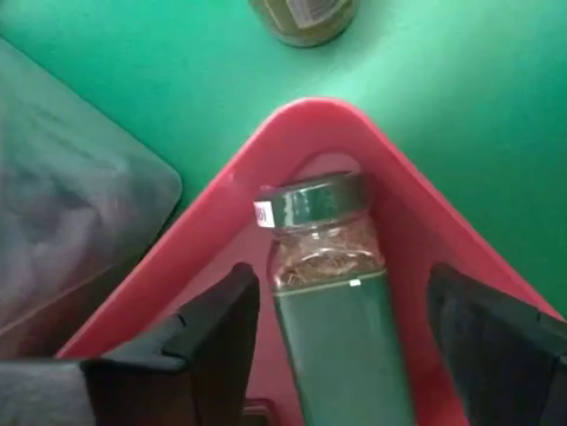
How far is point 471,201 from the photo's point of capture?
0.158m

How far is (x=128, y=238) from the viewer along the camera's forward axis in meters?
0.154

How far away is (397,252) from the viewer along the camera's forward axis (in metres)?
0.161

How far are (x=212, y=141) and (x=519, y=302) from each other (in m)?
0.138

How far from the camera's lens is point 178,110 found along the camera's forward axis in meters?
0.175

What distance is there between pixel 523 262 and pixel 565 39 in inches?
3.58

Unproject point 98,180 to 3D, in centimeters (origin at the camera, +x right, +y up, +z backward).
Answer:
(-6.1, 1.1, -12.9)

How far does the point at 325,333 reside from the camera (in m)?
0.122

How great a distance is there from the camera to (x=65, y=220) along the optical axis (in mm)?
115

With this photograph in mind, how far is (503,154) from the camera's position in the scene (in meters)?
0.154

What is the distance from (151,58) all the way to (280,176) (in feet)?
0.271

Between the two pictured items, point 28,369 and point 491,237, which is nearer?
point 28,369

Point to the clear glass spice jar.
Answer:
(331, 295)

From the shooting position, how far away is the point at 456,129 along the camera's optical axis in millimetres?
156

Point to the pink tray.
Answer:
(432, 256)

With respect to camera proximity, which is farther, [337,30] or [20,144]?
[337,30]

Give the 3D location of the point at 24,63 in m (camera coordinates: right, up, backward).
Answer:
(-0.110, 0.064, -0.169)

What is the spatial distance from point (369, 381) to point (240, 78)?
0.131m

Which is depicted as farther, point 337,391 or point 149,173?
point 149,173
